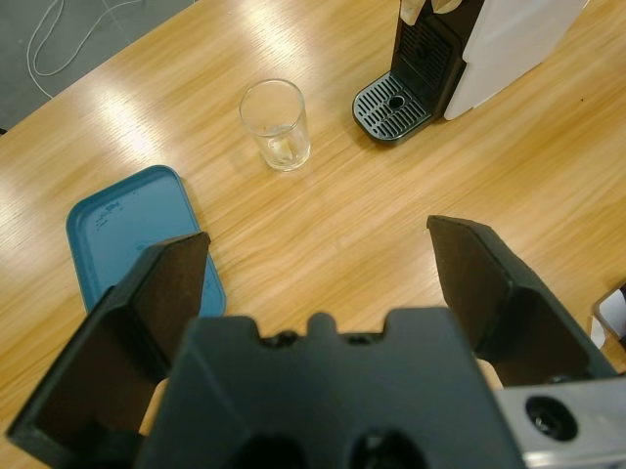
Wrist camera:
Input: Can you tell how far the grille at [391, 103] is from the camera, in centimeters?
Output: 36.6
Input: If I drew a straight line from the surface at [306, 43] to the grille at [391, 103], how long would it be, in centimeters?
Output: 17.2
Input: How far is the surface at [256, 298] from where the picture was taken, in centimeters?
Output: 35.8
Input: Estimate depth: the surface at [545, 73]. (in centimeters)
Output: 37.9
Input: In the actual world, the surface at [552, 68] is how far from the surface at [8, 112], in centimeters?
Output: 225.5
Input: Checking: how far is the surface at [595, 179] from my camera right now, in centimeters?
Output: 34.5
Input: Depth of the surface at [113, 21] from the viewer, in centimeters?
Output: 147.6
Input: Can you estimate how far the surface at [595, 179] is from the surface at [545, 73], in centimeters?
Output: 15.7
